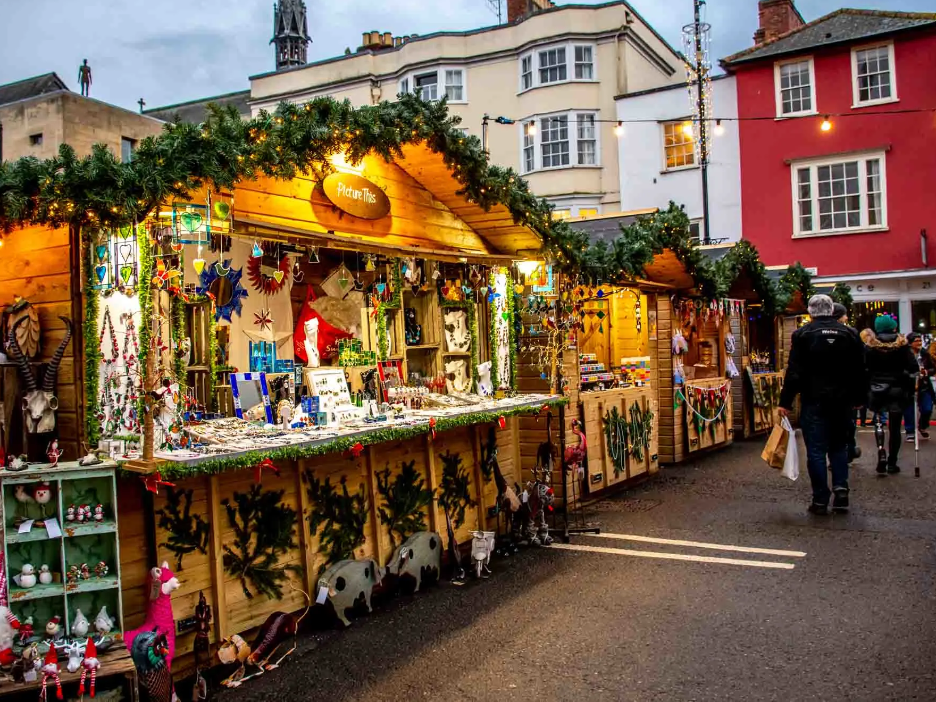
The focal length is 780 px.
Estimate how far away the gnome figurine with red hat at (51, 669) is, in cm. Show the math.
Edges: (52, 643), (58, 700)
Real size ≈ 24.7 cm
Size in the image = sqrt((58 - 52)^2 + (700 - 643)^2) = 57 px
Depth = focal length * real size / size in the image = 780 * 24.7 / 57 = 338.0 cm
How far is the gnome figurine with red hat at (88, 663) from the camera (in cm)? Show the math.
Edges: (88, 637), (81, 698)
Real size ≈ 27.1 cm
Size in the image = sqrt((88 - 81)^2 + (698 - 637)^2) = 61 px
Depth = focal length * real size / size in the image = 780 * 27.1 / 61 = 346.5 cm
